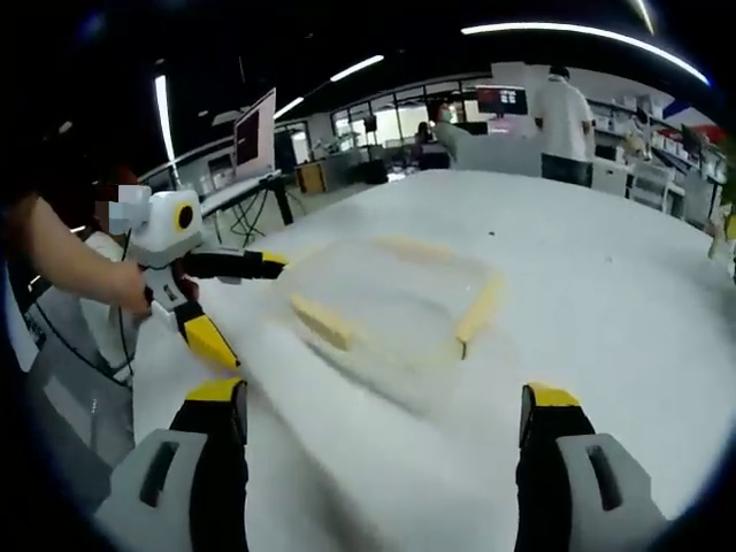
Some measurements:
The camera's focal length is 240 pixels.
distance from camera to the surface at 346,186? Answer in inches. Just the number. 179.4
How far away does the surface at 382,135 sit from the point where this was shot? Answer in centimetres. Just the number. 436.7
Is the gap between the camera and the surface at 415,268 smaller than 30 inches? yes
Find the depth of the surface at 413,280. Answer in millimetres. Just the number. 300
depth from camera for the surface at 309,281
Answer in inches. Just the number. 13.6
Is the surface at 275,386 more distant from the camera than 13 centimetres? yes
